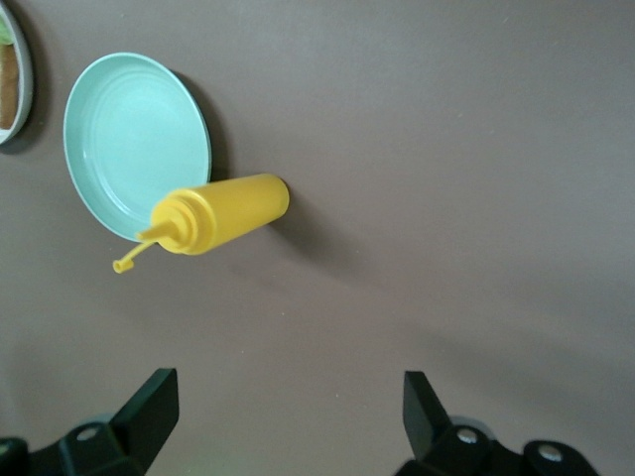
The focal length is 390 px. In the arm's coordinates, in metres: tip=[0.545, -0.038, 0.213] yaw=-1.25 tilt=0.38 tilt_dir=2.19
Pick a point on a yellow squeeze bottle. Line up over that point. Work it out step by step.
Yellow squeeze bottle: at (196, 218)
Where the gripper would land: (387, 254)
Error right in the image ~ -0.099 m
Error up in the image ~ 0.053 m
Image right, in the arm's axes = (cos(yaw), sin(yaw)) = (cos(-1.25), sin(-1.25)) = (0.315, -0.949)
Image up, in the arm's axes = (-sin(yaw), cos(yaw)) = (0.949, 0.315)
Move = error right * image right + error up * image up = -0.099 * (0.315, -0.949) + 0.053 * (0.949, 0.315) = (0.019, 0.111) m
New position = tip + move = (0.545, -0.038) + (0.019, 0.111) = (0.564, 0.073) m
Distance to move = sqrt(0.019**2 + 0.111**2) = 0.113 m
Lined up before the move (within 0.02 m)? 0.113 >= 0.02, so no
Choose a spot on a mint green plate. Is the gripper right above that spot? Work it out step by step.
Mint green plate: at (137, 146)
Where the gripper would land: (387, 254)
Error right in the image ~ -0.285 m
Error up in the image ~ 0.103 m
Image right, in the arm's axes = (cos(yaw), sin(yaw)) = (cos(-1.25), sin(-1.25)) = (0.315, -0.949)
Image up, in the arm's axes = (-sin(yaw), cos(yaw)) = (0.949, 0.315)
Move = error right * image right + error up * image up = -0.285 * (0.315, -0.949) + 0.103 * (0.949, 0.315) = (0.008, 0.303) m
New position = tip + move = (0.545, -0.038) + (0.008, 0.303) = (0.553, 0.265) m
Distance to move = sqrt(0.008**2 + 0.303**2) = 0.303 m
Lined up (within 0.02 m)? 0.303 >= 0.02, so no
